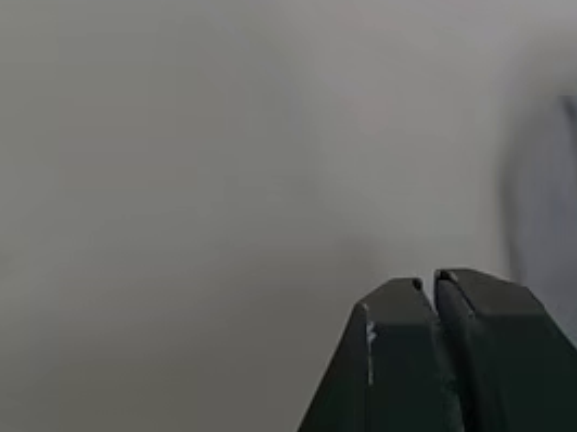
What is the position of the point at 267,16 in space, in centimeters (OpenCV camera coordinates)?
(-0.4, -3.7, 16.0)

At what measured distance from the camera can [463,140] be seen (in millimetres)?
168

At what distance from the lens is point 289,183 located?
14.8 cm

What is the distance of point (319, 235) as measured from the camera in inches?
5.75

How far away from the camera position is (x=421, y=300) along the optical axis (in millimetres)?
86

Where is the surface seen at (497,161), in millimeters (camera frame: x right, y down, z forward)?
(42, -11, 170)

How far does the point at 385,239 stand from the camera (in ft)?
0.497

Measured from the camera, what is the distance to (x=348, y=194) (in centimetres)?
15.2

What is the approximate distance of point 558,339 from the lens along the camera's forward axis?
0.076m

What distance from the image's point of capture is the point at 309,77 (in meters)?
0.159

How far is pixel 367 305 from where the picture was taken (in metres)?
0.085
